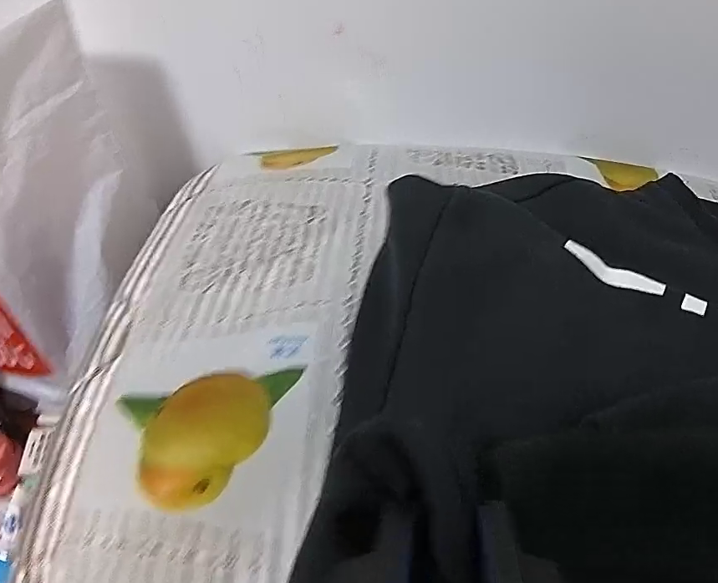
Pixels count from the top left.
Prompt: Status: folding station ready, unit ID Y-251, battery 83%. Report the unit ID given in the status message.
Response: Y-251

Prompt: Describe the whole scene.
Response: A black garment with a white mark lies on a surface covered with a fruit-patterned cloth, against a white wall. On the left there is a whitish plastic-looking bag, with something red and a few other partly visible items below it.

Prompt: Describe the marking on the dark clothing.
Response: It has a white mark made of a bent stripe and a small separate block beside it.

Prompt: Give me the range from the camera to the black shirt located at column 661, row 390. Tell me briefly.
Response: About 158 mm from the camera.

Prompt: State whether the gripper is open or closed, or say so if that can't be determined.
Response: Can't be determined

